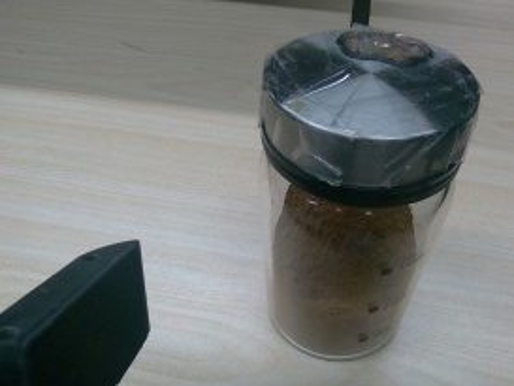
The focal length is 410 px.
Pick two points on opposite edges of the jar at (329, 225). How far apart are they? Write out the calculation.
Real size ≈ 12.2 cm
Endpoints: (294, 343), (387, 33)
Size in pixels = √((387 - 294)² + (343 - 33)²) = 324 px
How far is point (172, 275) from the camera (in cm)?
20.6
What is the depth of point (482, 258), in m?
0.218
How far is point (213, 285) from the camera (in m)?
0.203
